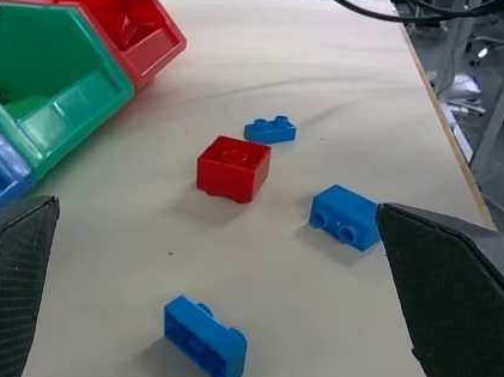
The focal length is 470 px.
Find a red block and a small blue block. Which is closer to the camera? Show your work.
Red block: at (231, 169), depth ≈ 24.8 cm
Small blue block: at (263, 131), depth ≈ 31.3 cm
Compare the depths: 24.8 < 31.3
Closer to the camera: red block
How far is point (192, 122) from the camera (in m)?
0.340
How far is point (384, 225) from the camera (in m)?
0.100
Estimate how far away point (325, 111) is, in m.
0.358
